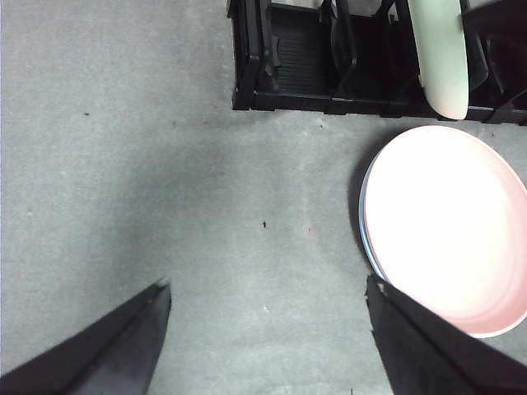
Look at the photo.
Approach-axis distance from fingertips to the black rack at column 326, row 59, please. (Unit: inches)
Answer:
12.5
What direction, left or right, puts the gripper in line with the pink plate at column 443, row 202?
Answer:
right
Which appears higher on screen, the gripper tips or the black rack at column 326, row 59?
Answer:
The black rack at column 326, row 59.
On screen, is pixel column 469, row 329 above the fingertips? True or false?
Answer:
False.
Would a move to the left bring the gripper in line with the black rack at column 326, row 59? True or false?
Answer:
False.
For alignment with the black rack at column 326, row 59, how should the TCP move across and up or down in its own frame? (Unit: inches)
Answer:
right by 2.3 / up by 2.7
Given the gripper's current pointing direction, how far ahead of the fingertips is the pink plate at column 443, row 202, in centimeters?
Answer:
26.2
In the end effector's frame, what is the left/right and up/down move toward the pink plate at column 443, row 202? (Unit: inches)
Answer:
right by 7.1 / down by 2.8
